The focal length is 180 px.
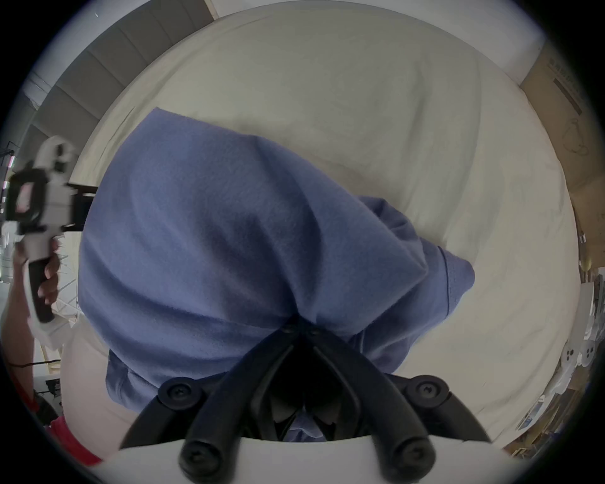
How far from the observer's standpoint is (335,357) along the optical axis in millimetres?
66

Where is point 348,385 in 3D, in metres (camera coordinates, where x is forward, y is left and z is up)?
(0.049, -0.016, -0.050)

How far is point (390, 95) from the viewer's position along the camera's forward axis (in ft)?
0.33

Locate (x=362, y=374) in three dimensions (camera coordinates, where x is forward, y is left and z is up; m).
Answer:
(0.054, -0.023, -0.050)

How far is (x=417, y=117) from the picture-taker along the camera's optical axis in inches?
4.08

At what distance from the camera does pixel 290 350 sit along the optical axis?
76 millimetres

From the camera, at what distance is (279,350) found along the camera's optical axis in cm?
7.3

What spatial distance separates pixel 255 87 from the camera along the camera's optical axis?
0.12 metres

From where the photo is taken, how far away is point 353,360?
0.207 feet

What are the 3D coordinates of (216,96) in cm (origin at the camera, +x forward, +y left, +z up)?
(12.4, 8.4, 14.3)

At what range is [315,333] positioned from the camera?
87mm

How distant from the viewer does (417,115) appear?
4.02 inches
